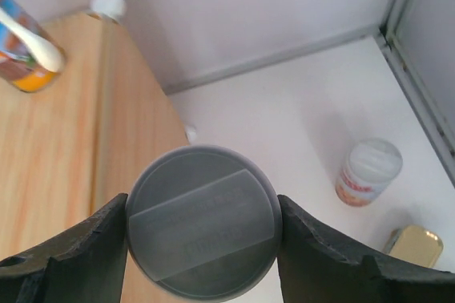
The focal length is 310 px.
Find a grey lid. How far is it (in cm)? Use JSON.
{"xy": [203, 232], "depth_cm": 12.7}
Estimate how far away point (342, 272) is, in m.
0.073
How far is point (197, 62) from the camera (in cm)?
64.9
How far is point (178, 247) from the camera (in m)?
0.127
